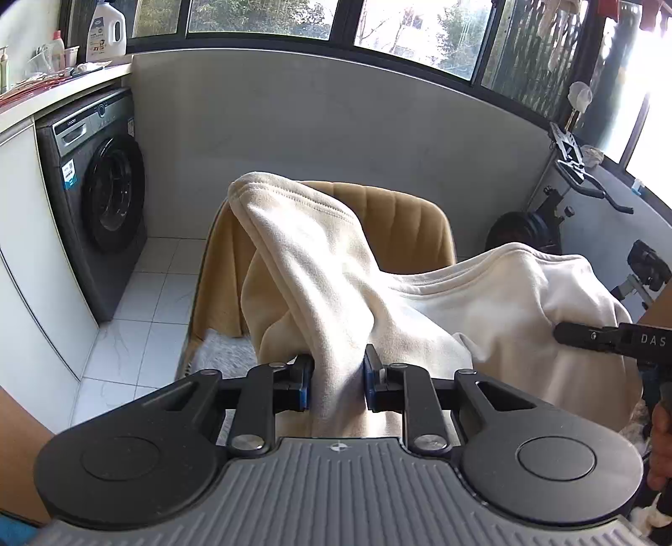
**From the camera's point of view, is point (x=574, y=186) or point (x=458, y=233) farther away?**
point (x=458, y=233)

**what depth is point (x=433, y=53) at
(in metres) Roughly is fine.**
about 1.2 meters

**How far into the scene is point (x=489, y=168), counting from the camera in metres? Roughly is fine.**
about 1.5 meters

**Distance of point (x=355, y=285) relative to point (x=489, y=168) in metres? Roughly is fine.**
about 1.7 meters

**Point (x=581, y=230) — depth in metres? Roughly is fine.**
about 1.3 meters

**Compare the depth of point (x=539, y=483) and point (x=355, y=285). Which is farther?**
point (x=355, y=285)

